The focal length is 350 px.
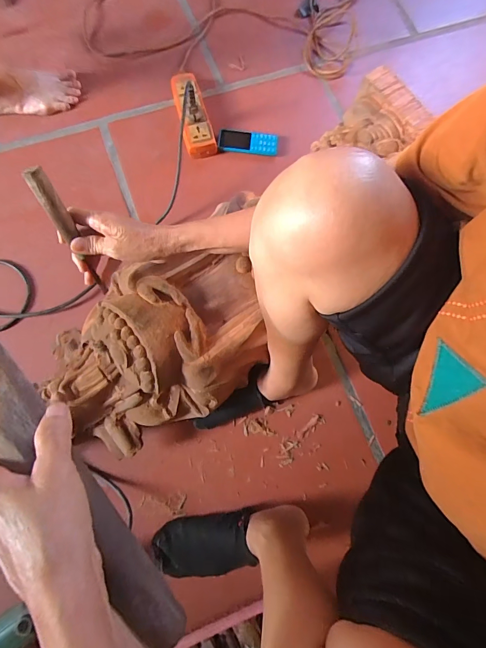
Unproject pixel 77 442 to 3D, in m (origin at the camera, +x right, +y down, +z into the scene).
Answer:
(-0.283, 0.203, 0.594)

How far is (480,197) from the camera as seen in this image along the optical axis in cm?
28.2

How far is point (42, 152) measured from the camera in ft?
2.473

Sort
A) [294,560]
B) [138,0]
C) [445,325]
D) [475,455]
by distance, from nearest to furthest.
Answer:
1. [475,455]
2. [445,325]
3. [294,560]
4. [138,0]

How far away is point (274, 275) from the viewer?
0.284 metres

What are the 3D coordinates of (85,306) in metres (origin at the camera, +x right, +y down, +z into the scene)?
(-0.300, -0.034, 0.662)

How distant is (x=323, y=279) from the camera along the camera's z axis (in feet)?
0.861

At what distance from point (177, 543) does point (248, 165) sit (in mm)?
724

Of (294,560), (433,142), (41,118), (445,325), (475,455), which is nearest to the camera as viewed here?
(475,455)

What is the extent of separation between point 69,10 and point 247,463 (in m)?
1.309

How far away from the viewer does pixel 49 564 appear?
196mm

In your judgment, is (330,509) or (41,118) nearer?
(330,509)

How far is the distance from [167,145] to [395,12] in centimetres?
71.4

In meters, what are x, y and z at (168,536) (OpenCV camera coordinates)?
(-0.119, 0.341, 0.557)

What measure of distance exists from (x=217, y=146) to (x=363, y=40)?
48.0cm

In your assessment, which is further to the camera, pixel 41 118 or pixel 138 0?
pixel 138 0

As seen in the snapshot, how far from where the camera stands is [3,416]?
259mm

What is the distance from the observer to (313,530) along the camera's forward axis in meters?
0.584

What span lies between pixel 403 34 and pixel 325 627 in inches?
46.88

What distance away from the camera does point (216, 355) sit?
0.488 metres

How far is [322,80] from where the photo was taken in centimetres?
82.2

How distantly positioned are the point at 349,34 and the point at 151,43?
18.74 inches

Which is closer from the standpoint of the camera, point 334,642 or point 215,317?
point 334,642
